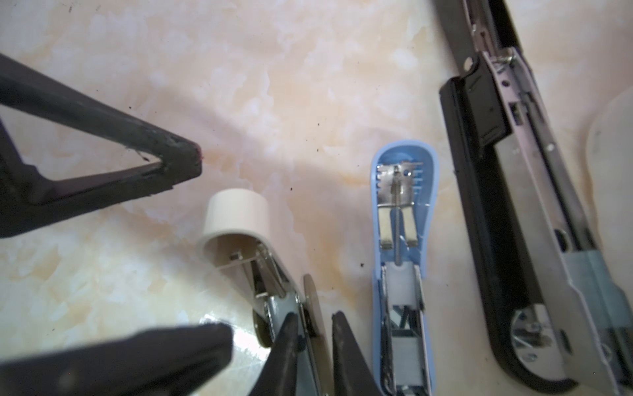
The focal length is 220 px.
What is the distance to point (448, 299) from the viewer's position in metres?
0.115

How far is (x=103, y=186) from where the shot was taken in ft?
0.297

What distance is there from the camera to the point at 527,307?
0.336ft

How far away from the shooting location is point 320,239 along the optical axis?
127 mm

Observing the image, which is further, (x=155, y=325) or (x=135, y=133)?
(x=155, y=325)

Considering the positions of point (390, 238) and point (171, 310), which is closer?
point (390, 238)

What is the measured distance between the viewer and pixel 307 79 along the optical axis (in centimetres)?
15.0

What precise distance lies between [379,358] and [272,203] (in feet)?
0.307

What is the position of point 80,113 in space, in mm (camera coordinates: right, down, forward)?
(-78, -26, 74)

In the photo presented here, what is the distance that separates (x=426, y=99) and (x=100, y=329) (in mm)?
233

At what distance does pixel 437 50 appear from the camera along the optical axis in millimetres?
146

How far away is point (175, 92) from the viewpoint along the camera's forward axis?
15.8 cm

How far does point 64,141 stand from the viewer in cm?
15.8

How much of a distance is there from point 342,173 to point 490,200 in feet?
0.255

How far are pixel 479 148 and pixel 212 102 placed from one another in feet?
0.545

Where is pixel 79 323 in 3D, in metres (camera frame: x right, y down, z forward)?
(-0.138, 0.069, 0.130)

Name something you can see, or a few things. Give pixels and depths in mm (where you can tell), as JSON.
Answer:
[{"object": "white stapler", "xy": [236, 212]}, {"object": "desk", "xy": [273, 85], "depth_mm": 152}]

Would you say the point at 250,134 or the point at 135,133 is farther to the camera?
the point at 250,134
